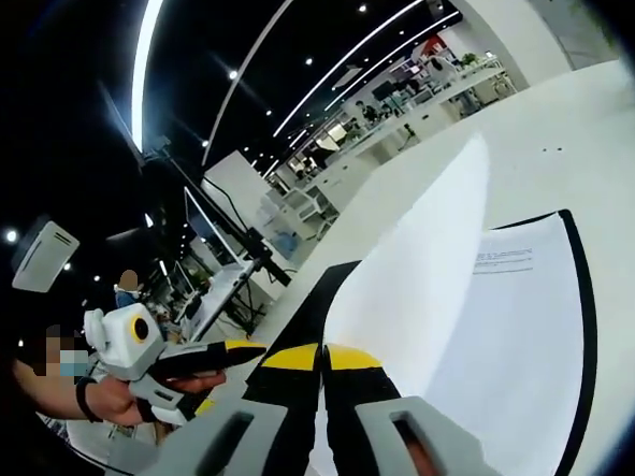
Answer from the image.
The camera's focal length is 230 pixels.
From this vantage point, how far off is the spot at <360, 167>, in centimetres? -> 256.2
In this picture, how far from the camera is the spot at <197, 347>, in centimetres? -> 21.6
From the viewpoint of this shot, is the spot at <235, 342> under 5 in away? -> No.
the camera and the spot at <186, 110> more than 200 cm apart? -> Yes.
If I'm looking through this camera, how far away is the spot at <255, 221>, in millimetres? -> 4285
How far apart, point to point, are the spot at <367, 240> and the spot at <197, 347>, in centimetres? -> 39.9
